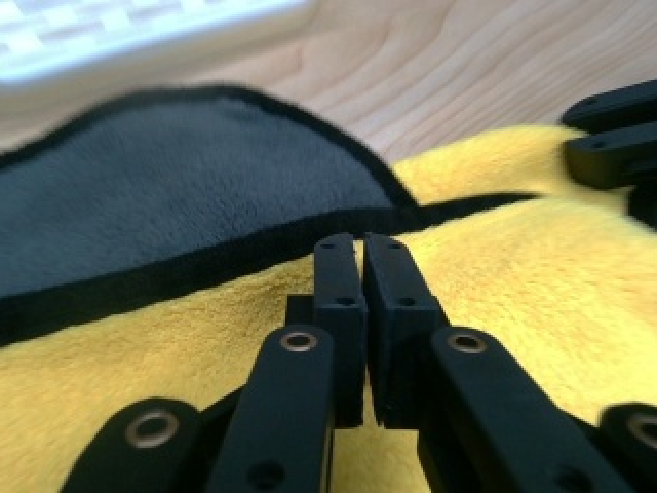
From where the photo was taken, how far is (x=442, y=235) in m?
0.129

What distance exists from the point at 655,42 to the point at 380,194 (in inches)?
8.91

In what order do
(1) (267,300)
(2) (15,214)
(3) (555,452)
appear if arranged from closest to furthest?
1. (3) (555,452)
2. (1) (267,300)
3. (2) (15,214)

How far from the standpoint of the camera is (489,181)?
16.0 cm

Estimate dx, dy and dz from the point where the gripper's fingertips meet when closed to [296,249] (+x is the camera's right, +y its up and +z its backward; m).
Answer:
(-0.015, 0.001, -0.007)

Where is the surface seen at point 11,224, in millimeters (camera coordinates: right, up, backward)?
(-92, 6, -125)

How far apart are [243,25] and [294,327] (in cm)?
14.7

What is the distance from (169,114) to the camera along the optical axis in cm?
15.2

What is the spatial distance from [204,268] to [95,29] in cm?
10.9

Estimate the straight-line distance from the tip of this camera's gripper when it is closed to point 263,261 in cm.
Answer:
2.3

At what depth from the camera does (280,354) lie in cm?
6.6

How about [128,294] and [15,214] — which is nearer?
[128,294]

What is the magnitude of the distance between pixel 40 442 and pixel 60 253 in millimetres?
56

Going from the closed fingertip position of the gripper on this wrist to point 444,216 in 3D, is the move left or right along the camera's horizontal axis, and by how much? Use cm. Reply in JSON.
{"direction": "right", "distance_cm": 2.9}

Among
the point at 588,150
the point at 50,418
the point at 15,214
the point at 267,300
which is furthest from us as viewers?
the point at 588,150

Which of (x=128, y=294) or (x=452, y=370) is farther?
(x=128, y=294)

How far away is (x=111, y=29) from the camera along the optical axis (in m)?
0.158

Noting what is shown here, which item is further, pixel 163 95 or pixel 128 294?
pixel 163 95

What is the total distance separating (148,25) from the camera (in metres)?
0.162

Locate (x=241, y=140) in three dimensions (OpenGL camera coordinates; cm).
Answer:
(-3.0, 3.6, -15.2)

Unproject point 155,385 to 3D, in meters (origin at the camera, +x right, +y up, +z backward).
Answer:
(-0.037, -0.029, -0.092)

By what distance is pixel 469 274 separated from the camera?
11.6 centimetres

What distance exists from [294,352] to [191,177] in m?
0.090

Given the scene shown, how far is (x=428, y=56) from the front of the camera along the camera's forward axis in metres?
0.206

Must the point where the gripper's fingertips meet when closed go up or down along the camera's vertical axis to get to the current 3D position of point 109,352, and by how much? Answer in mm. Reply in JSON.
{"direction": "down", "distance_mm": 21}

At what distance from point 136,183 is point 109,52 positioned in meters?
0.051

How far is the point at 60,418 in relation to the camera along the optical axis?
8.6 centimetres
